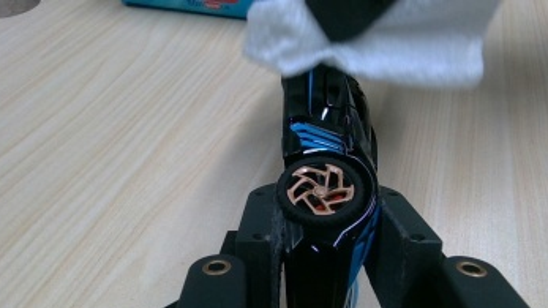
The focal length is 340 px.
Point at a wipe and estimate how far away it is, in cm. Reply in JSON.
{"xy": [419, 48], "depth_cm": 11.7}
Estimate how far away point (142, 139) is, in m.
0.19
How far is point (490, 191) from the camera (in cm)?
16.5
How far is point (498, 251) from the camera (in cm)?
14.5
